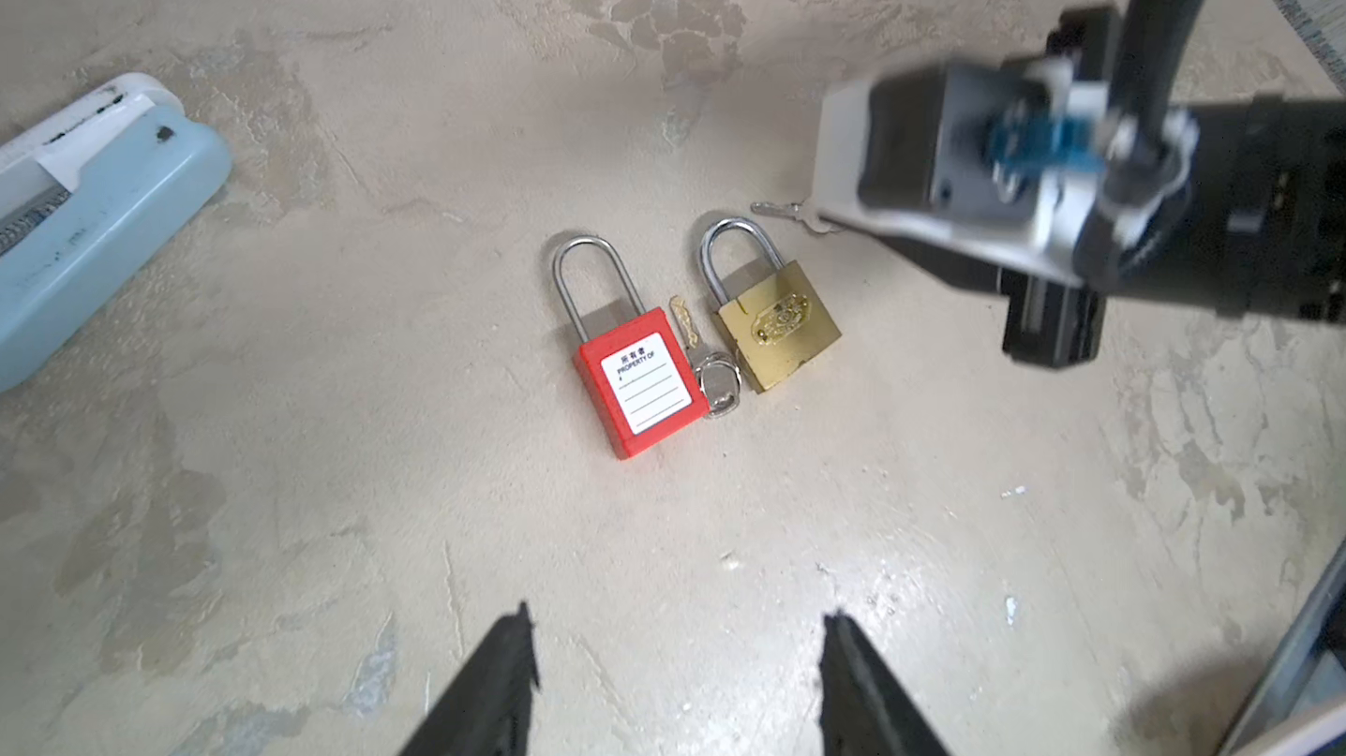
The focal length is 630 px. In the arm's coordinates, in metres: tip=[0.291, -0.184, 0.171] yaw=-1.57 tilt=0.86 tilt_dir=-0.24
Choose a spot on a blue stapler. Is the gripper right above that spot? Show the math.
Blue stapler: at (9, 252)
Going straight down, the gripper lands at: (559, 594)
Offset right in the picture ≈ -0.177 m
Offset up in the picture ≈ 0.096 m
Picture right, in the arm's axes = (cos(yaw), sin(yaw)) = (cos(-1.57), sin(-1.57)) = (0.001, -1.000)
Picture up, in the arm's axes = (-sin(yaw), cos(yaw)) = (1.000, 0.001)
Move = offset right × picture right + offset up × picture up = -0.177 × (0.001, -1.000) + 0.096 × (1.000, 0.001) = (0.096, 0.177) m
Goal = tip + move = (0.291, -0.184) + (0.096, 0.177) = (0.387, -0.007) m
Distance to move = √(0.096² + 0.177²) = 0.201 m
Lined up (within 0.02 m)? 0.201 ≥ 0.02, so no
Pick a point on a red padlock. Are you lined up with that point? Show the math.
Red padlock: at (634, 369)
Going straight down, the gripper lands at: (559, 594)
Offset right in the picture ≈ 0.022 m
Offset up in the picture ≈ 0.076 m
Picture right, in the arm's axes = (cos(yaw), sin(yaw)) = (cos(-1.57), sin(-1.57)) = (0.001, -1.000)
Picture up, in the arm's axes = (-sin(yaw), cos(yaw)) = (1.000, 0.001)
Move = offset right × picture right + offset up × picture up = 0.022 × (0.001, -1.000) + 0.076 × (1.000, 0.001) = (0.076, -0.022) m
Goal = tip + move = (0.291, -0.184) + (0.076, -0.022) = (0.367, -0.206) m
Distance to move = √(0.076² + (-0.022)²) = 0.079 m
Lined up (within 0.02 m)? 0.079 ≥ 0.02, so no
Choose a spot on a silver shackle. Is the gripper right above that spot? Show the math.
Silver shackle: at (734, 221)
Going straight down, the gripper lands at: (559, 594)
Offset right in the picture ≈ 0.073 m
Offset up in the picture ≈ 0.150 m
Picture right, in the arm's axes = (cos(yaw), sin(yaw)) = (cos(-1.57), sin(-1.57)) = (0.001, -1.000)
Picture up, in the arm's axes = (-sin(yaw), cos(yaw)) = (1.000, 0.001)
Move = offset right × picture right + offset up × picture up = 0.073 × (0.001, -1.000) + 0.150 × (1.000, 0.001) = (0.150, -0.073) m
Goal = tip + move = (0.291, -0.184) + (0.150, -0.073) = (0.441, -0.257) m
Distance to move = √(0.150² + (-0.073)²) = 0.167 m
Lined up (within 0.02 m)? 0.167 ≥ 0.02, so no
